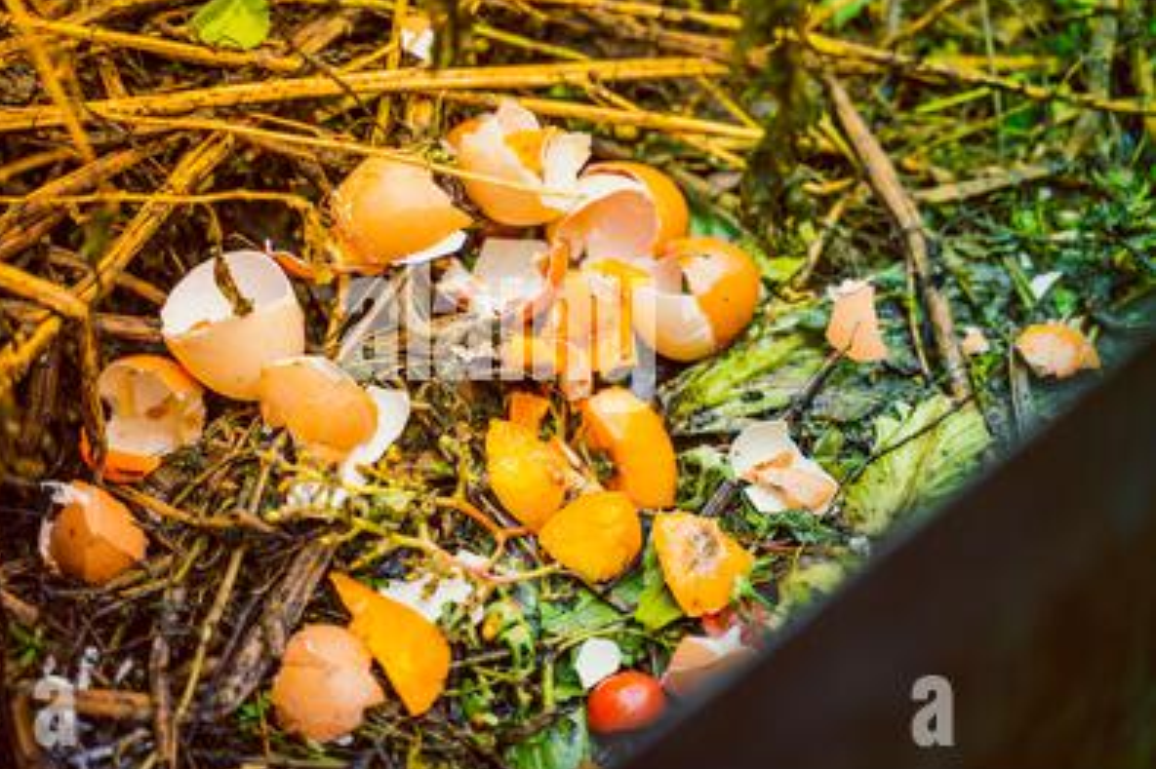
Q: Tell me the distance between the camera and pixel <335, 592>. No need to be exact. Don't use digits.
A: fifty-seven centimetres
Q: How far back from the small orange peel piece at <399, 641> is the dried twig at <908, 232> along the optical axis? No need to be exact. Don't use digits.
A: ten centimetres
Q: Give me the range from the camera to pixel <103, 51>. No need to be exact. Don't use digits.
A: sixty-three centimetres
Q: The broken eggshell at <229, 331> is how far from the camera? No need to be exact. Don't use digits.
A: fifty-seven centimetres
Q: Can you tell how far pixel <715, 480> is from the camera? No need to be exact. Don't use digits.
A: sixty-one centimetres
Q: Compute the depth of pixel <256, 706> in camera coordinates. No need to be exact. Don't use digits.
A: fifty-six centimetres
